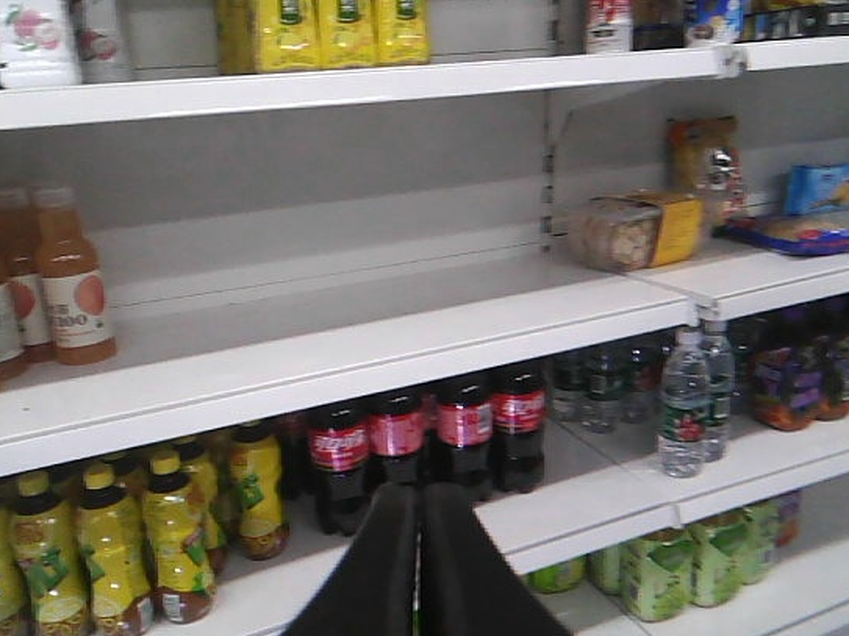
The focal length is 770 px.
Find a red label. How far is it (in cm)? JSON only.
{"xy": [394, 435], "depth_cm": 101.8}
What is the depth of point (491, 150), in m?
1.176
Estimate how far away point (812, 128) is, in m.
1.408
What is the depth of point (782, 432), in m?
1.253
